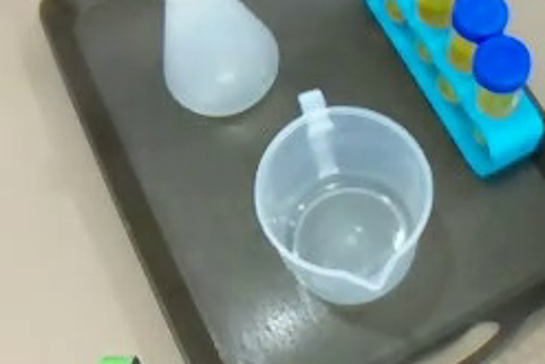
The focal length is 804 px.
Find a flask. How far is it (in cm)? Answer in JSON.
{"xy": [208, 36], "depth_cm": 49.6}
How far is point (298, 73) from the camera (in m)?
0.58
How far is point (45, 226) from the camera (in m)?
0.55
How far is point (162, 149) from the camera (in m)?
0.56
